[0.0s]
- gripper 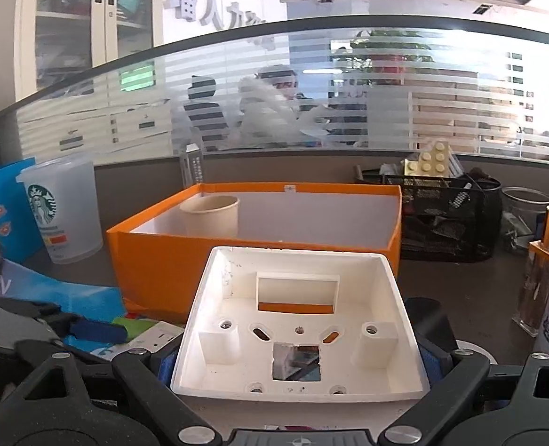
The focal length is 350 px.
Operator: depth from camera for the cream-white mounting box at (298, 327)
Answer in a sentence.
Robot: Relative to the camera, the cream-white mounting box at (298, 327) sits at a depth of 0.141 m.
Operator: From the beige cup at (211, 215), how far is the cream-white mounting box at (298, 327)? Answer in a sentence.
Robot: The 3D distance between the beige cup at (211, 215) and the cream-white mounting box at (298, 327) comes to 0.270 m.
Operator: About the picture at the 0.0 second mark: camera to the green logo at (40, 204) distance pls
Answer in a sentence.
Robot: The green logo at (40, 204) has a depth from the camera of 0.492 m.
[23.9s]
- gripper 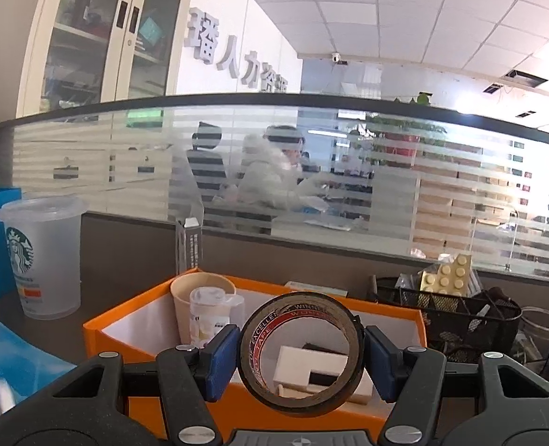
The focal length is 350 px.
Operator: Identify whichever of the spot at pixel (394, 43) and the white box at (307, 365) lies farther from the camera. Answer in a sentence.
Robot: Comparing how far the spot at pixel (394, 43) and the white box at (307, 365) are from the camera, the farther is the spot at pixel (394, 43).
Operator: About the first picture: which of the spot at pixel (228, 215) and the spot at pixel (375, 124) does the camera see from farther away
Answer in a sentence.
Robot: Of the spot at pixel (228, 215) and the spot at pixel (375, 124), the camera is farther from the spot at pixel (375, 124).
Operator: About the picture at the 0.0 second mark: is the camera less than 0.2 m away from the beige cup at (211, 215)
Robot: No
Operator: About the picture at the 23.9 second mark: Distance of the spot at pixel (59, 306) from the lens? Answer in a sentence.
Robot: As far as I can tell, the spot at pixel (59, 306) is 0.465 m from the camera.
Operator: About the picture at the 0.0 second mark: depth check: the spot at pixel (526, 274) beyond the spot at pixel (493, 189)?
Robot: No
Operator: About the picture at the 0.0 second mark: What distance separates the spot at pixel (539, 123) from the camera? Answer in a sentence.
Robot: The camera is separated from the spot at pixel (539, 123) by 0.418 m.
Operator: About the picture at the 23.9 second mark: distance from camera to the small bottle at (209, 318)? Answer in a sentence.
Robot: Measured from the camera, the small bottle at (209, 318) is 0.307 m away.
